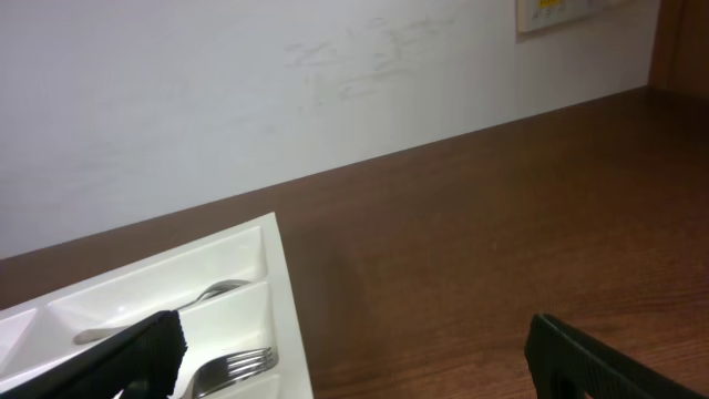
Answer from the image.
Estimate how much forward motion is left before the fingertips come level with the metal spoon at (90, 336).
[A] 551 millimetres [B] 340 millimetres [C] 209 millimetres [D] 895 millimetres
[C] 209 millimetres

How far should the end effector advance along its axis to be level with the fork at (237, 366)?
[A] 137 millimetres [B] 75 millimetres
[A] 137 millimetres

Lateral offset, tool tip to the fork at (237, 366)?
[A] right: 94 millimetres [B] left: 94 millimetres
[B] left: 94 millimetres

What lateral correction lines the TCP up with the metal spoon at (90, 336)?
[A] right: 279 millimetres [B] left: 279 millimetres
[B] left: 279 millimetres

